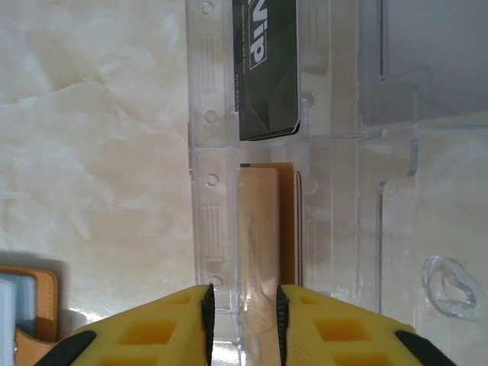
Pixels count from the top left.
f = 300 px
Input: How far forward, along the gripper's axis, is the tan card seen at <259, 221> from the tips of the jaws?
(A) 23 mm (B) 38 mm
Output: (A) 23 mm
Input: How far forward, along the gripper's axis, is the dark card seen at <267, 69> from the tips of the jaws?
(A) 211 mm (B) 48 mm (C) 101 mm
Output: (B) 48 mm
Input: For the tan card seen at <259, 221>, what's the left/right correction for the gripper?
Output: 5 mm to the right
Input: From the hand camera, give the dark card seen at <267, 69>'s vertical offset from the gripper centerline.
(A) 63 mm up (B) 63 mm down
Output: (A) 63 mm up
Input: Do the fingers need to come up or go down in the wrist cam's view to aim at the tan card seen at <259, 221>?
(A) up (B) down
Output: (A) up
